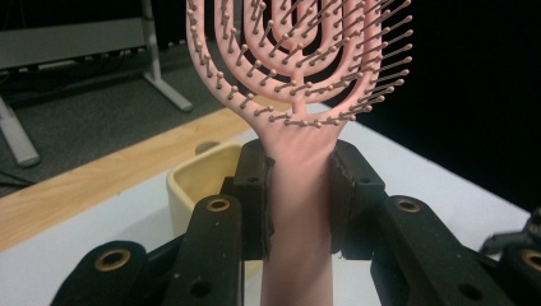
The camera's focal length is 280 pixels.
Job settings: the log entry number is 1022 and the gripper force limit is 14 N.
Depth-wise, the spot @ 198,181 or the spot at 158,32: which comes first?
That would be the spot @ 198,181.
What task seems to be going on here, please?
Gripping and holding a pink hairbrush
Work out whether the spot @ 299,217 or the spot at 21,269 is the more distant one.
The spot at 21,269 is farther.
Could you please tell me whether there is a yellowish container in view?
Yes, there is.
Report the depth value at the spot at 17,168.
1140 millimeters.
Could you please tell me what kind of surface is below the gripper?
A white tabletop with a wooden edge
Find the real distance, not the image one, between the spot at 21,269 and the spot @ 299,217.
Looks like 307 millimeters.
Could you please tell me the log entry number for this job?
The log entry number is 1022.
